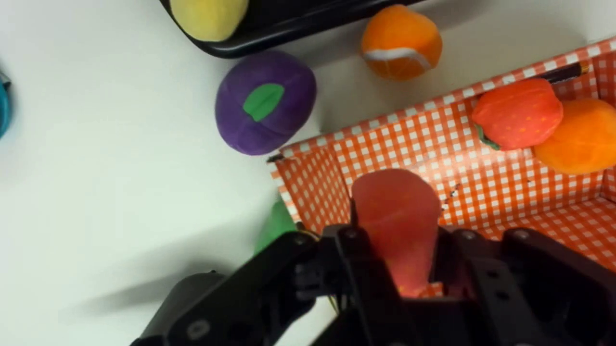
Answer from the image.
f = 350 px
<question>Can you see the orange fruit? Answer yes or no.</question>
<answer>yes</answer>
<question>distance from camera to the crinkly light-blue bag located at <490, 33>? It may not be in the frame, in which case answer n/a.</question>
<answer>n/a</answer>
